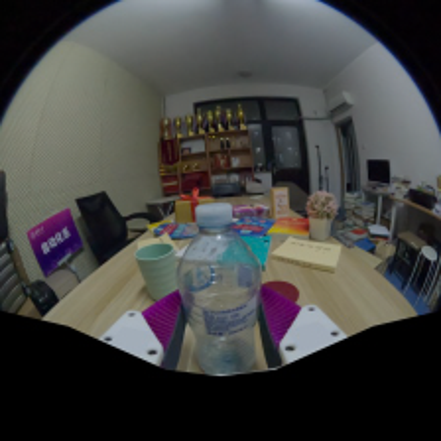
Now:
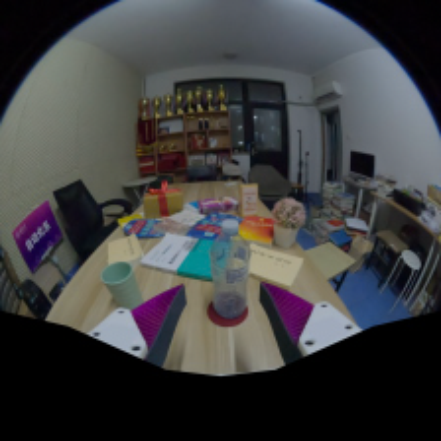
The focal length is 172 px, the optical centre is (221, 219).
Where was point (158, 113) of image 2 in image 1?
[180, 133]
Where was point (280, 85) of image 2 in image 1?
[295, 101]
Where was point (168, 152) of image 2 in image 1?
[191, 172]
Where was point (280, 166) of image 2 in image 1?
[302, 182]
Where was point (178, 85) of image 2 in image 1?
[197, 105]
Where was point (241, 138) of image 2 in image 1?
[260, 160]
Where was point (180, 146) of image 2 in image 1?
[203, 166]
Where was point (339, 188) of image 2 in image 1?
[359, 197]
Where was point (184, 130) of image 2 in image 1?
[206, 150]
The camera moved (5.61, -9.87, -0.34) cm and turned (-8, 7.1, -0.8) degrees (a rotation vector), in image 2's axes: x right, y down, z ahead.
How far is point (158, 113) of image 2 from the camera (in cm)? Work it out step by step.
Match in image 1: (180, 133)
Lens distortion: too large to triangulate
Depth: about 275.2 cm
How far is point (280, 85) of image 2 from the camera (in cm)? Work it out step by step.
Match in image 1: (295, 101)
Lens distortion: too large to triangulate
Depth: about 273.3 cm
